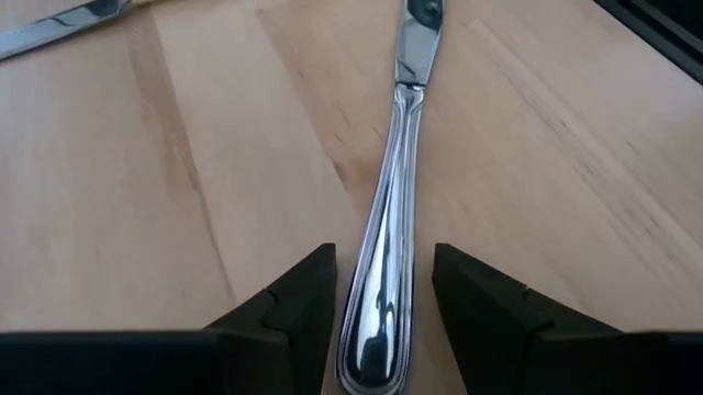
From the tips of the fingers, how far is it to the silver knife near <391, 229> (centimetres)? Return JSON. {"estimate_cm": 1.1}
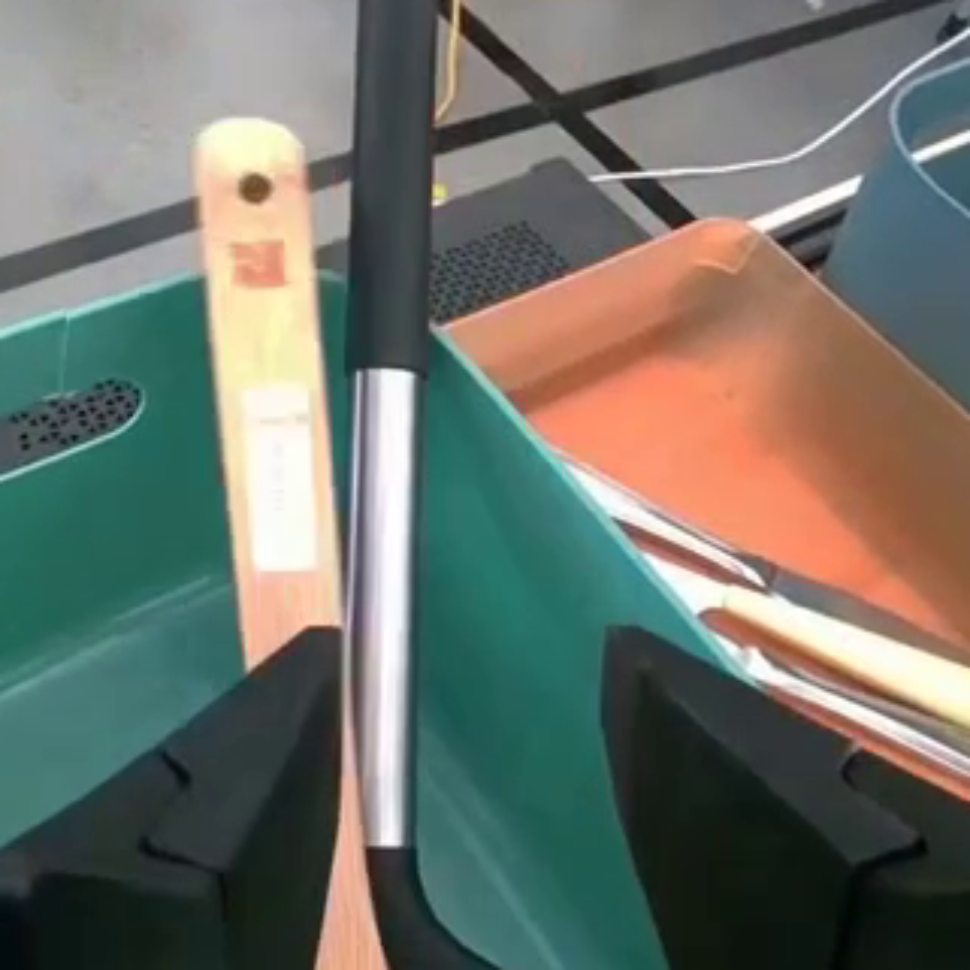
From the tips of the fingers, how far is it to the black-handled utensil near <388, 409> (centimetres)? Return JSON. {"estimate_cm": 12.3}
